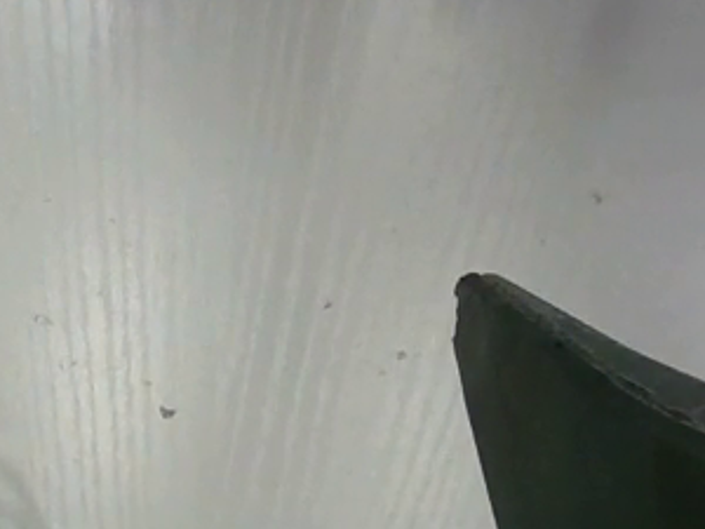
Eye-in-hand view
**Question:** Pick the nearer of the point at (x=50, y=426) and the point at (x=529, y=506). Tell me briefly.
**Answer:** The closer one is the point at (x=529, y=506).

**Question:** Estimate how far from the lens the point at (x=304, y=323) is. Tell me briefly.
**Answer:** The depth is 22.8 centimeters.

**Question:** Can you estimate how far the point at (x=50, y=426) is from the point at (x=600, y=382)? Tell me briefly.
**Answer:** Approximately 18.9 centimeters.

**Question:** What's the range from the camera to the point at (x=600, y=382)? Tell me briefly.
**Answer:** About 10.7 centimeters.

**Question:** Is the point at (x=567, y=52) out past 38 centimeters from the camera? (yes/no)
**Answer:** No

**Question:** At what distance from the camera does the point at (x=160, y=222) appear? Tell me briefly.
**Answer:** Roughly 21.3 centimeters from the viewpoint.

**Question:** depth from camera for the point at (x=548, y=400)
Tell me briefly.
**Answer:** The point at (x=548, y=400) sits about 12.0 centimeters away.

